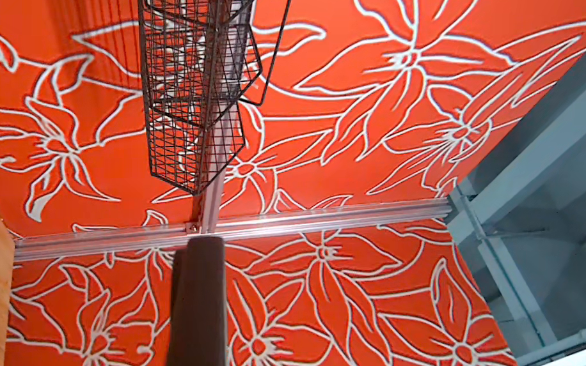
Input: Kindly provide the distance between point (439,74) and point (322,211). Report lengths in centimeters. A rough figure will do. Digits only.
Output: 36
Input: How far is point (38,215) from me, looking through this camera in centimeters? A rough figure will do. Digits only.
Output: 73
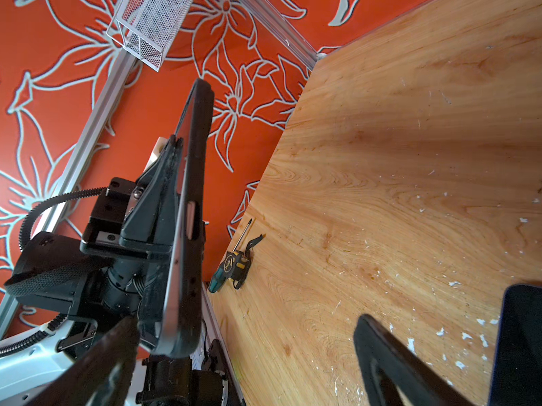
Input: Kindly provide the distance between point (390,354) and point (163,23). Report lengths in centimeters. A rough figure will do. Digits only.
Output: 62
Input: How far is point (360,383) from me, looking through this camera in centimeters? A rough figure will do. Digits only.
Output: 27
